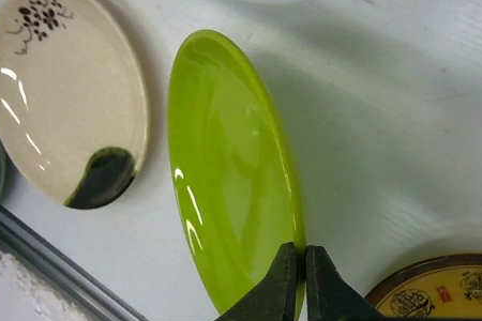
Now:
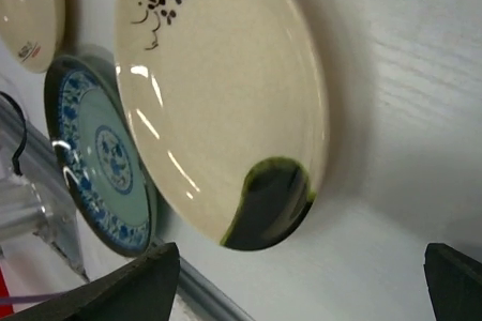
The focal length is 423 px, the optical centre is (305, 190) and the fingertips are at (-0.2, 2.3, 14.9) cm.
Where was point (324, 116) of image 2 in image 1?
[146, 125]
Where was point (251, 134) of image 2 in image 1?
[97, 129]
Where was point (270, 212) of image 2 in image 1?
[105, 182]
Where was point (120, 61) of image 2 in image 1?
out of view
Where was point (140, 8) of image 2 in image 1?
[16, 23]
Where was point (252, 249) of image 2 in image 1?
[89, 208]
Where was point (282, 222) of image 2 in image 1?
[113, 188]
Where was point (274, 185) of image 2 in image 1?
[110, 165]
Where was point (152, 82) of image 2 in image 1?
[17, 79]
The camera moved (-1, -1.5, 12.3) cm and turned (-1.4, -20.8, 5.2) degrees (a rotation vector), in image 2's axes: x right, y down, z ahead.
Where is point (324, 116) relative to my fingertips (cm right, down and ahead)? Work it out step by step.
In image 1: (146, 125)
Lens distortion: small, but there's too little parallax to triangulate reliably
Depth by eye ≈ 16.0 cm
Right of the camera = (x - centre x) · depth / focal length = (324 - 305) · 16.0 / 423 = 0.7 cm
Down from the camera = (y - centre y) · depth / focal length = (116 - 190) · 16.0 / 423 = -2.8 cm
Offset = (right, down, depth) - fingertips = (0.7, -2.8, 16.0) - (-0.2, 2.3, 14.9) = (0.9, -5.1, 1.1) cm
Is that point where the fingertips would close? no
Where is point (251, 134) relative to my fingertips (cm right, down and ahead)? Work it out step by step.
In image 1: (97, 129)
Lens distortion: small
With the camera's turn undone = (97, 129) rotated by (1.4, 20.8, -5.2) degrees = (260, 136)
Shift in x = 260 - 251 = 9 px, too small to triangulate
Depth by eye ≈ 19.9 cm
Right of the camera = (x - centre x) · depth / focal length = (251 - 305) · 19.9 / 423 = -2.5 cm
Down from the camera = (y - centre y) · depth / focal length = (134 - 190) · 19.9 / 423 = -2.6 cm
Offset = (right, down, depth) - fingertips = (-2.5, -2.6, 19.9) - (-0.2, 2.3, 14.9) = (-2.3, -4.9, 5.0) cm
Is that point where the fingertips would close? no
